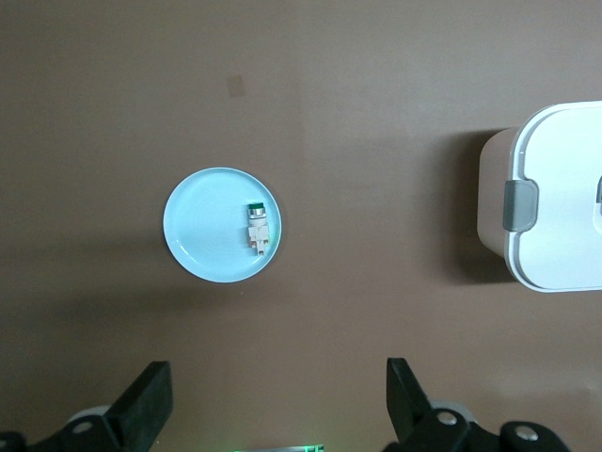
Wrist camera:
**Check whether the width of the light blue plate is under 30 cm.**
yes

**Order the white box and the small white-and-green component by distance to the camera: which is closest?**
the white box

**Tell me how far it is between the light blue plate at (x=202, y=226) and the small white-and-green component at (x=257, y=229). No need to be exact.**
10 cm

